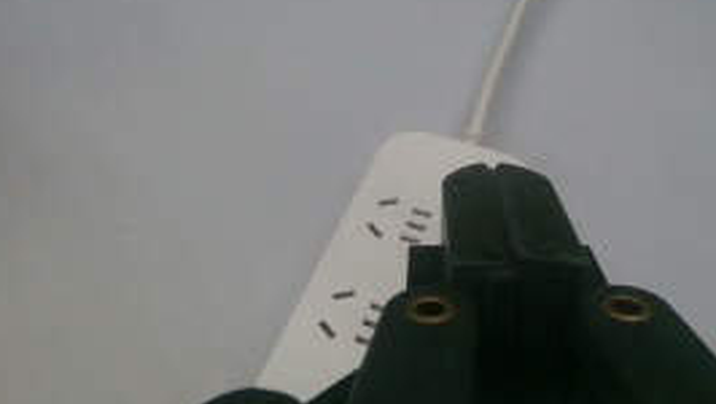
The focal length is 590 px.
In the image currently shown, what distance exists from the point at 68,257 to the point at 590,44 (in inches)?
11.41

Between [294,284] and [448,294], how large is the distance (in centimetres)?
18.7

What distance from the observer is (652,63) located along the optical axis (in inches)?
12.22

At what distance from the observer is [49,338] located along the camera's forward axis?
0.829 ft

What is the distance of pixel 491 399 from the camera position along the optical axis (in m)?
0.078

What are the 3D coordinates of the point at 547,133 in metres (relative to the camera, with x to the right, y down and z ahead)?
(0.097, -0.035, 0.289)

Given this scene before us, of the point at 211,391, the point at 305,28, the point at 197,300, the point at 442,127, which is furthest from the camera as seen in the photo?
the point at 305,28

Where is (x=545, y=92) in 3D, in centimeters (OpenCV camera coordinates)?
(10.1, -5.9, 30.4)

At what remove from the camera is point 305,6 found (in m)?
0.365

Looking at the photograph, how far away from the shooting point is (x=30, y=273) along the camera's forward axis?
0.890ft

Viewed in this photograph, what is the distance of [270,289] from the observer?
0.254 meters

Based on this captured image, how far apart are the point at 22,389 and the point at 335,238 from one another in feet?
0.431

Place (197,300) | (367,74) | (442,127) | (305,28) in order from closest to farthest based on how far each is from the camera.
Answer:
1. (197,300)
2. (442,127)
3. (367,74)
4. (305,28)

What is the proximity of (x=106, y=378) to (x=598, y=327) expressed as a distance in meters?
0.220

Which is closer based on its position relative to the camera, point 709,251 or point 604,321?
point 604,321

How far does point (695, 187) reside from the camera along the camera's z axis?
10.29 inches

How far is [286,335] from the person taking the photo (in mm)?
210

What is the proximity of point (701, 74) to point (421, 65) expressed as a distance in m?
0.157

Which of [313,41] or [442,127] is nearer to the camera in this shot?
[442,127]

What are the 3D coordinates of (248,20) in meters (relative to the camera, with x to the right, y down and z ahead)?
(-0.065, -0.111, 0.361)

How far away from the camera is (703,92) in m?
0.295

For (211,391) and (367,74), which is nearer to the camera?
(211,391)

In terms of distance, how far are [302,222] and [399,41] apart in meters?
0.131
